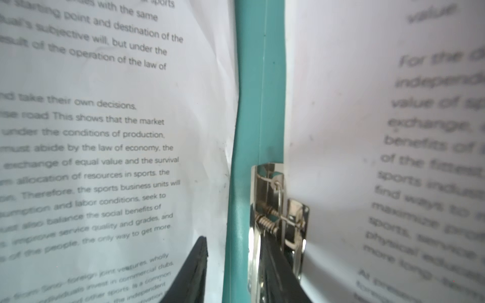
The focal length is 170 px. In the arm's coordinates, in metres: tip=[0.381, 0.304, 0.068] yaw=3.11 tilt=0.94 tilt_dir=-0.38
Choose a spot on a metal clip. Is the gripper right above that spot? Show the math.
Metal clip: at (278, 209)
Spot straight below the gripper: (253, 231)
Offset right in the image ~ 0.009 m
Offset up in the image ~ 0.013 m
Image right, in the arm's axes = (cos(yaw), sin(yaw)) = (cos(3.11), sin(3.11)) = (-1.000, 0.032)
Image up, in the arm's axes = (-sin(yaw), cos(yaw)) = (-0.032, -1.000)
Move = offset right * image right + offset up * image up = 0.009 * (-1.000, 0.032) + 0.013 * (-0.032, -1.000) = (-0.009, -0.013) m
New position = tip + move = (0.381, 0.304) + (-0.009, -0.013) = (0.372, 0.291) m
Length of the move = sqrt((-0.009)**2 + (-0.013)**2) = 0.016 m
Lined up (within 0.02 m)? 0.016 < 0.02, so yes
